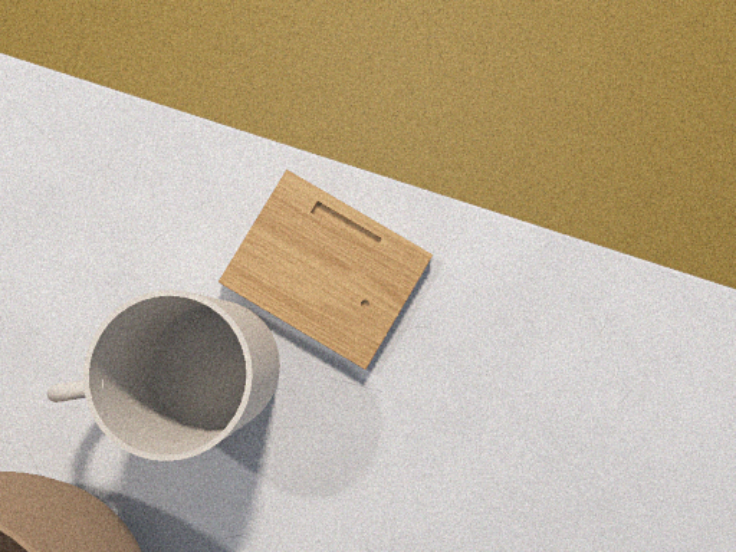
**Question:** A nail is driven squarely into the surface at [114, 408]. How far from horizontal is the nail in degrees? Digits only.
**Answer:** 0

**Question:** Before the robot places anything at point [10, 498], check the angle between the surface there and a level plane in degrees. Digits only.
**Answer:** 88

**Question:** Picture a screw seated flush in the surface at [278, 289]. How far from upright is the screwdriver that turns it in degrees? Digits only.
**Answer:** 0

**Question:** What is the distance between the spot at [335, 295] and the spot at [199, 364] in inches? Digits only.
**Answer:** 4.0

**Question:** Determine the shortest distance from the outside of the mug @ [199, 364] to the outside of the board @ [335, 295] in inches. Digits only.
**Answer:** 0.2

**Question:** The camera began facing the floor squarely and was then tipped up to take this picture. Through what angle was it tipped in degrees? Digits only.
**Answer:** 5

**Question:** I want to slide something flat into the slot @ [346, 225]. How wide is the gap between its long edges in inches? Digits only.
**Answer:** 0.4

